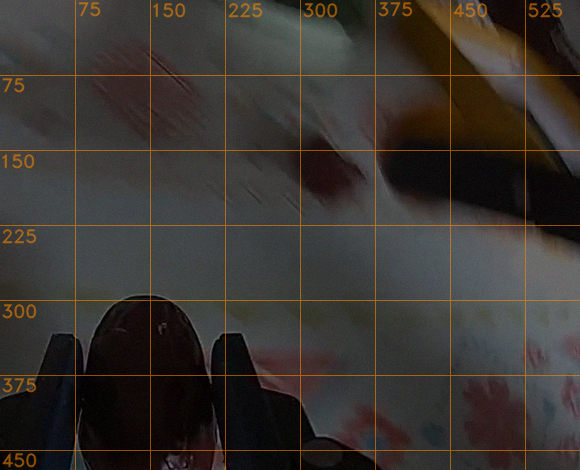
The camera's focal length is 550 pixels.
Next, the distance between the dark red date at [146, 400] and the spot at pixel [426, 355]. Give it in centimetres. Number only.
18.1
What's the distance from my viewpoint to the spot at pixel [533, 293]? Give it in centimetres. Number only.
33.8
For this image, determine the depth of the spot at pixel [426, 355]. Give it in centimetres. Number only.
25.3
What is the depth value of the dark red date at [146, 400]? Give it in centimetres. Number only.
10.1
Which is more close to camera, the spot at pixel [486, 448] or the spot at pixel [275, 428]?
spot at pixel [275, 428]
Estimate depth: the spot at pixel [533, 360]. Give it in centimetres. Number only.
29.2
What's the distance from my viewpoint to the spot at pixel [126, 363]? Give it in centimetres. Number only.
10.5
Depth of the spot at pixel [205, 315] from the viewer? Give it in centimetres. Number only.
21.0
